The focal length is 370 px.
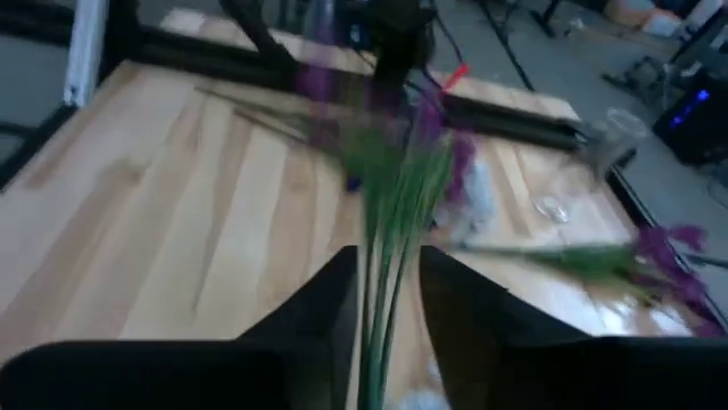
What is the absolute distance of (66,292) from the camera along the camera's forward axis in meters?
0.277

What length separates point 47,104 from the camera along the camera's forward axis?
15.78 inches

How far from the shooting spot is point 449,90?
0.651 m

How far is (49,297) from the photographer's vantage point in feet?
0.890

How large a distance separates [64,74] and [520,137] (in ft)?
2.087

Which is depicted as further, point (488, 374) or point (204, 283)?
point (204, 283)

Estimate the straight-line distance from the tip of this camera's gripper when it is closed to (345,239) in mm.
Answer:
270

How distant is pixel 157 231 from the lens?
33.0 centimetres

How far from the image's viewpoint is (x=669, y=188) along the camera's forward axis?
7.758 feet

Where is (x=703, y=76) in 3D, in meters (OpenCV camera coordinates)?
(2.457, -0.897, 2.624)

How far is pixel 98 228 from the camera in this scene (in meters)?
0.318

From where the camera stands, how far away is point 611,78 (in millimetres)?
3502

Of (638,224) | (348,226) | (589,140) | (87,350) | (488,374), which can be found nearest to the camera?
(87,350)

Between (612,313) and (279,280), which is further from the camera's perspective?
(612,313)

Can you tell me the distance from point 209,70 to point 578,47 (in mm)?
4496

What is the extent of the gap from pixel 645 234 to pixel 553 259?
0.127 m

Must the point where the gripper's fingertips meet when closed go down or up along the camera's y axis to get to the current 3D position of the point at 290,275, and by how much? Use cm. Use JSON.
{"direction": "down", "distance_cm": 4.8}

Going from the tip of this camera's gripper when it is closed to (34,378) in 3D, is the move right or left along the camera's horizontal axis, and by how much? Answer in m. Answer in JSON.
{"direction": "left", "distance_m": 0.042}

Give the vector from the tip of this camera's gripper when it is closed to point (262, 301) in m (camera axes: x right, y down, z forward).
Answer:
(-0.095, 0.065, 0.202)

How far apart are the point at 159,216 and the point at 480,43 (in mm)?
3514

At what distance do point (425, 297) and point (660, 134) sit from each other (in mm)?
3656

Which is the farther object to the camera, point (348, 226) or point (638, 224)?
point (638, 224)

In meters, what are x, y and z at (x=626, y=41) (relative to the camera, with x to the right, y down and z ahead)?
(3.268, -1.978, 4.504)

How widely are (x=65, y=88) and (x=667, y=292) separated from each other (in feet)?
2.379

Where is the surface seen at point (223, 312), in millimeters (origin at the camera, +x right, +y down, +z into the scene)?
(-112, 89, 296)

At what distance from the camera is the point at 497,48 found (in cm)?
333.0

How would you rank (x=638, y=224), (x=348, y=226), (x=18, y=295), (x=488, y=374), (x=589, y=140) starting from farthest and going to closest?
(x=638, y=224) > (x=589, y=140) > (x=348, y=226) > (x=18, y=295) > (x=488, y=374)
